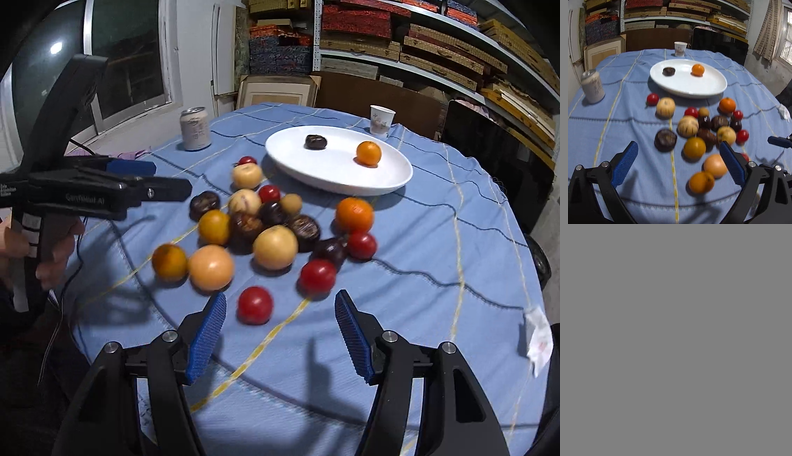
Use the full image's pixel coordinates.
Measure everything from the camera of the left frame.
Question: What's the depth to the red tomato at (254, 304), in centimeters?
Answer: 15.5cm

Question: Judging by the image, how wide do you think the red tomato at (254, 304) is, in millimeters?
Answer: 29mm

